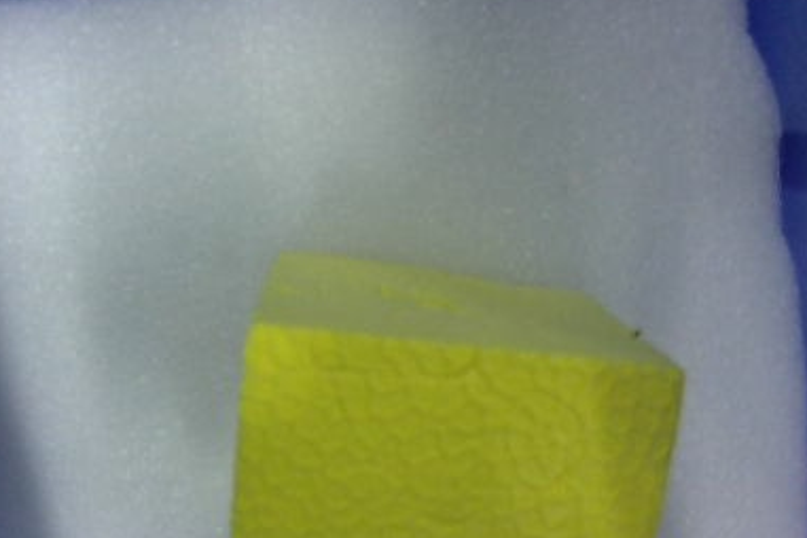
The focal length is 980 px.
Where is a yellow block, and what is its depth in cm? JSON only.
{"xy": [456, 439], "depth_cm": 13.4}
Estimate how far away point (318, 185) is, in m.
0.192
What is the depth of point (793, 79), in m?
0.181
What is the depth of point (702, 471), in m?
0.199
